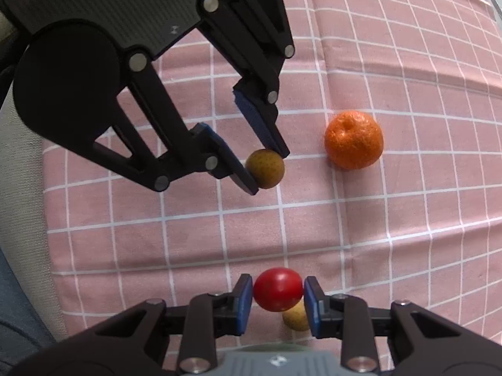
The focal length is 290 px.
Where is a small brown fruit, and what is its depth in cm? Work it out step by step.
Location: (265, 164)
Edge pixels: (255, 150), (277, 183)
Size in pixels = √((277 - 255)² + (183 - 150)²) = 40 px
Actual size ≈ 2.4 cm
Distance from the camera = focal length × actual size / size in pixels = 290 × 2.4 / 40 = 17.4 cm
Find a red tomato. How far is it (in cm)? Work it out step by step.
Location: (278, 288)
Edge pixels: (278, 267), (278, 311)
Size in pixels = 311 - 267 = 44 px
Actual size ≈ 2.4 cm
Distance from the camera = focal length × actual size / size in pixels = 290 × 2.4 / 44 = 15.8 cm
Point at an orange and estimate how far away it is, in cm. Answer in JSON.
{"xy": [354, 140], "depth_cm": 19.8}
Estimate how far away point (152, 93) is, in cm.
9.5
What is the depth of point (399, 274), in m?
0.24
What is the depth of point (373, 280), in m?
0.24
